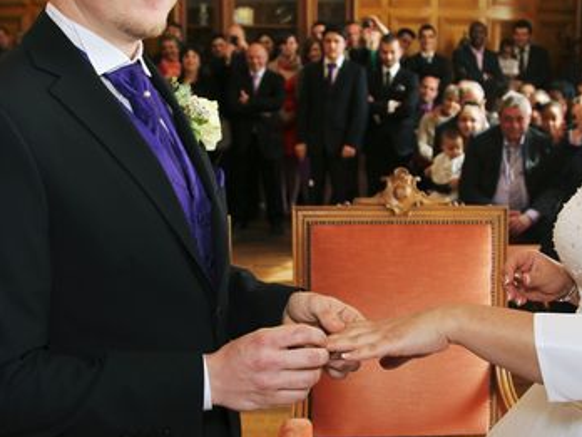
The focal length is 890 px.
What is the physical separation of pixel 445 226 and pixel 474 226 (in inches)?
3.2

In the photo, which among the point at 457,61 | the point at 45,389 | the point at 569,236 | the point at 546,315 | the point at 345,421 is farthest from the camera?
the point at 457,61

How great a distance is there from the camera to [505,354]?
52.1 inches

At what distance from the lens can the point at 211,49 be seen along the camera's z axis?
340 inches

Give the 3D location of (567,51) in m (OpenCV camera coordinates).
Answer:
(3.22, -1.95, 10.15)

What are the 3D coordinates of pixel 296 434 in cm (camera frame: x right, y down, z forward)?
(1, 49, 204)

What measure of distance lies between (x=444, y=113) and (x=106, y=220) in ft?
19.6

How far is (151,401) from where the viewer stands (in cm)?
110

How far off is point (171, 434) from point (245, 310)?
17.0 inches

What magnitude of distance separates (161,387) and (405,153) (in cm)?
638

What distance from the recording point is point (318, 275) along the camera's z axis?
2.45 m

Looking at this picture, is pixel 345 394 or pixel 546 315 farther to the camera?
pixel 345 394

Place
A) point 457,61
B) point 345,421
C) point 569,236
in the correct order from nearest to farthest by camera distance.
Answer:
point 569,236 → point 345,421 → point 457,61

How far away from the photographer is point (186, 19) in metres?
9.80

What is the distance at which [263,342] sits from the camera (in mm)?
1123

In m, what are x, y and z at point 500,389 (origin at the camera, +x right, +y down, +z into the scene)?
(0.58, 0.47, 2.43)

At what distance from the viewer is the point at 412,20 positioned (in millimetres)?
10204

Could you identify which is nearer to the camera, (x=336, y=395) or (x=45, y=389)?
(x=45, y=389)

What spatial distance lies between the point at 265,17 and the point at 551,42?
3391 mm

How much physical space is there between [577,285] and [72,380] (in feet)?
3.50

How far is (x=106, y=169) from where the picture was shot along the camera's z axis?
3.75 ft

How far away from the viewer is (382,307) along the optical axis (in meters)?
2.42

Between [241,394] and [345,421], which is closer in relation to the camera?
[241,394]
